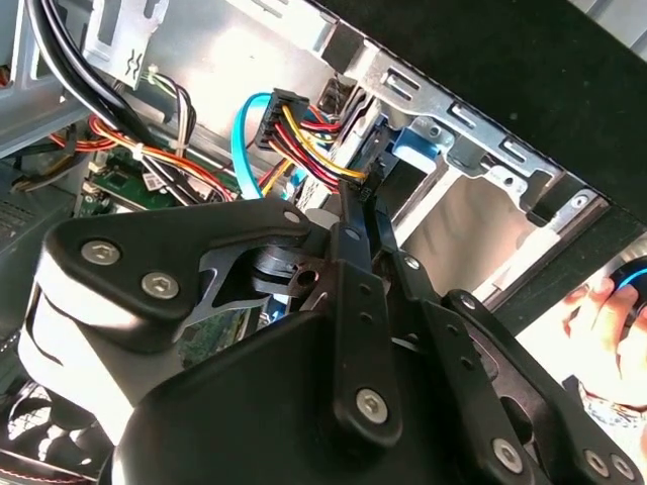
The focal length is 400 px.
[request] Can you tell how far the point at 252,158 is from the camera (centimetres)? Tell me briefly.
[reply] 33.4 centimeters or so.
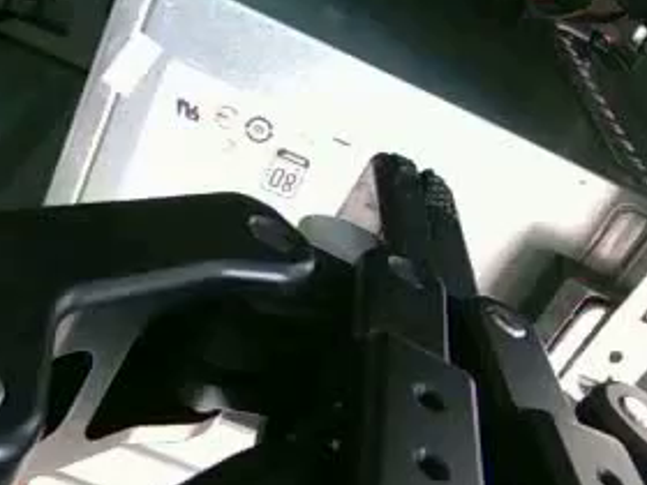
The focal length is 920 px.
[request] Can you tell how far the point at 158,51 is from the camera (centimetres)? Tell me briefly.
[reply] 20.9 centimeters or so.
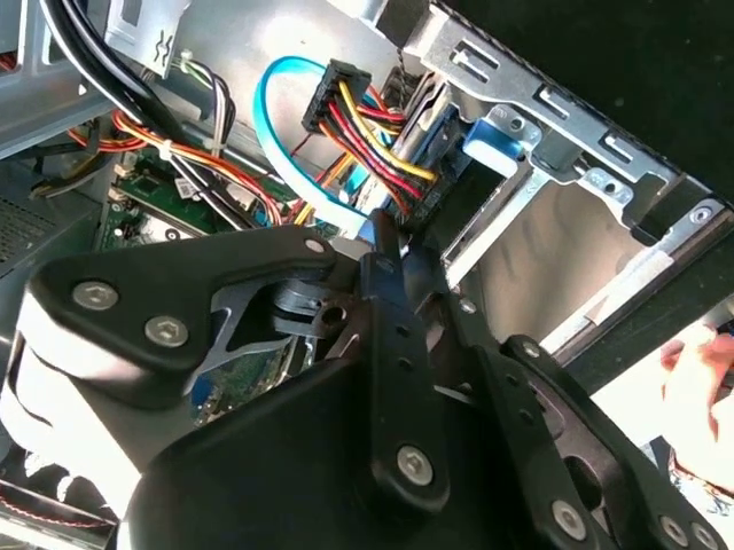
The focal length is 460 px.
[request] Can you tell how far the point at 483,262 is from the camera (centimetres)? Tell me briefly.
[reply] 31.7 centimeters or so.
